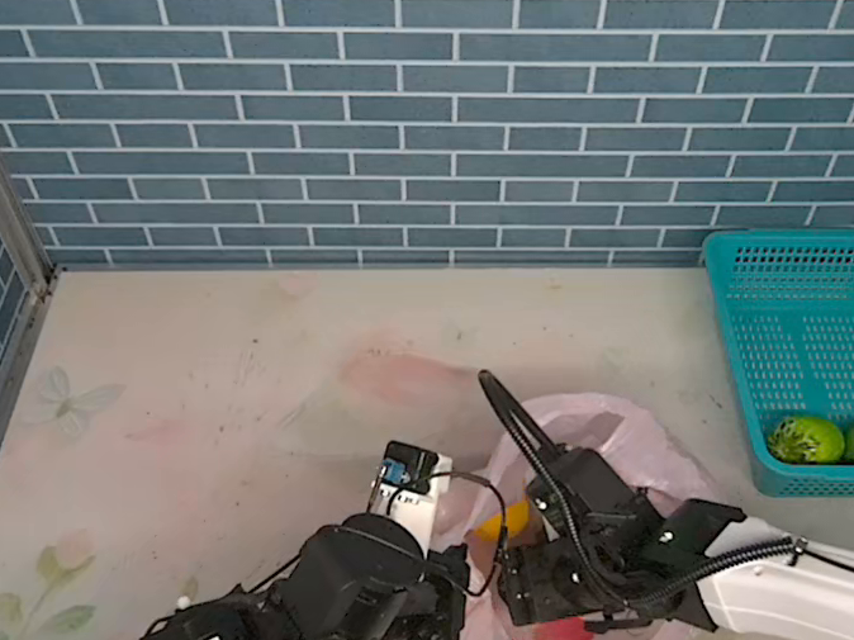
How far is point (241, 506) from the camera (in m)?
1.02
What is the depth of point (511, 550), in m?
0.81
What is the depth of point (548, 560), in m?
0.79
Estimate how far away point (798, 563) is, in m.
0.57
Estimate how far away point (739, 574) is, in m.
0.59
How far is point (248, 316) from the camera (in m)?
1.21
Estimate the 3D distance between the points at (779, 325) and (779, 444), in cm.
23.2
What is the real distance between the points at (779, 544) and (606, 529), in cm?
13.1
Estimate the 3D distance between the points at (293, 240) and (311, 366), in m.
0.20
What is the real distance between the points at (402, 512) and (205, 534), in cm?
42.4
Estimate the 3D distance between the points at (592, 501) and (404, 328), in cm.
53.2
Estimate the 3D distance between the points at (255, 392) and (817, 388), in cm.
67.6
